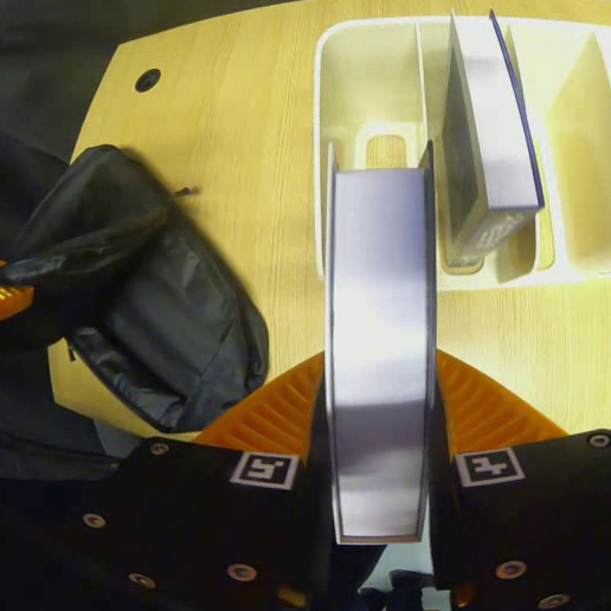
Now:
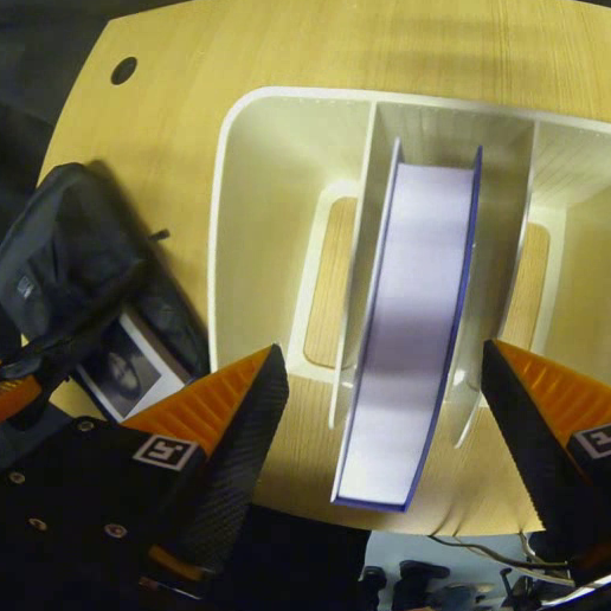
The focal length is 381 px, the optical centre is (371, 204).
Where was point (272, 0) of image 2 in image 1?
[280, 13]
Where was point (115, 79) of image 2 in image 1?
[140, 88]
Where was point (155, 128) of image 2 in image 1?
[191, 118]
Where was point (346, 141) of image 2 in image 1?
[390, 68]
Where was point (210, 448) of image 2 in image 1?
on the gripper
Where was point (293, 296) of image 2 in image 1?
hidden
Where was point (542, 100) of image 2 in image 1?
hidden
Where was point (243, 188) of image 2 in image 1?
[328, 95]
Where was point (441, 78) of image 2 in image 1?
hidden
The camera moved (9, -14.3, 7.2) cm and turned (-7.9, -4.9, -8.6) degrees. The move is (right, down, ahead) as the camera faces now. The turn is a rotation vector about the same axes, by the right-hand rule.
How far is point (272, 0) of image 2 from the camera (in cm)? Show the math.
Match in image 1: (280, 13)
Lens distortion: too large to triangulate
Depth ≈ 44.4 cm
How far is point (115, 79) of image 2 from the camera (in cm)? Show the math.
Match in image 1: (140, 88)
Lens distortion: too large to triangulate
Depth ≈ 48.3 cm
